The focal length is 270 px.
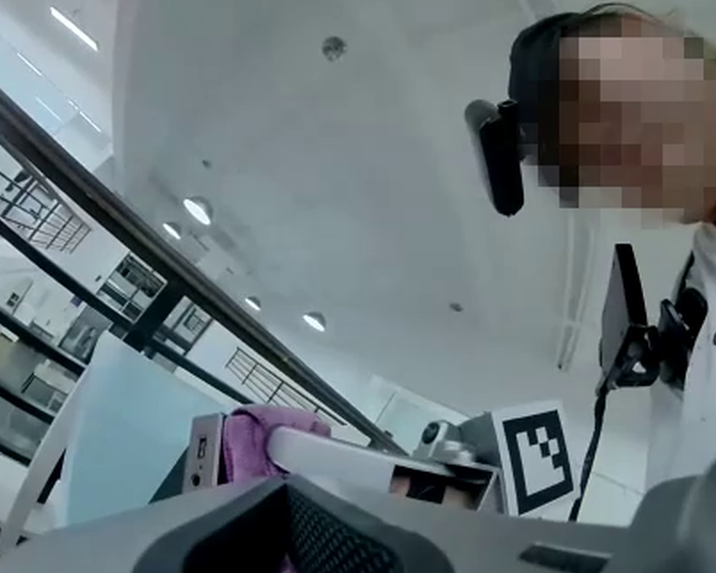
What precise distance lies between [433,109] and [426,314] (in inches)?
112.25

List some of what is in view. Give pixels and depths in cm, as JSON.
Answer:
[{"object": "cloth", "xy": [259, 436], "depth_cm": 14.1}]

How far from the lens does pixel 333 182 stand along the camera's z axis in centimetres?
329.7

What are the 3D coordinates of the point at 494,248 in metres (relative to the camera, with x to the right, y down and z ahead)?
(1.518, -0.450, 3.046)

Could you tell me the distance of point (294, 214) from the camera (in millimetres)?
3949

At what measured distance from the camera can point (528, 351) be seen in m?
3.882

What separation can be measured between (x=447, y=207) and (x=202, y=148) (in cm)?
336.3

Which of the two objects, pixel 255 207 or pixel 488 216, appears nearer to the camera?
pixel 488 216

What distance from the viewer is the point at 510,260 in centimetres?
304.8

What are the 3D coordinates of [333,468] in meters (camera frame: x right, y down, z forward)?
(-0.009, 0.101, 0.129)

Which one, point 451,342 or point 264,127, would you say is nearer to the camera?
point 264,127

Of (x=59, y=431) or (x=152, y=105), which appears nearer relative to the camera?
(x=59, y=431)

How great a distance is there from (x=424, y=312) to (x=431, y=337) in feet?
1.925

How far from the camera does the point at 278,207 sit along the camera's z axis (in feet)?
12.977

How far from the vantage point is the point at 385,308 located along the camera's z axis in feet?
15.314

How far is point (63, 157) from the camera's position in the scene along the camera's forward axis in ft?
1.195

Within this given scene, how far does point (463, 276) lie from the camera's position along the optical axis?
352.3 cm

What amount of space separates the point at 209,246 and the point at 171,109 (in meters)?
3.475
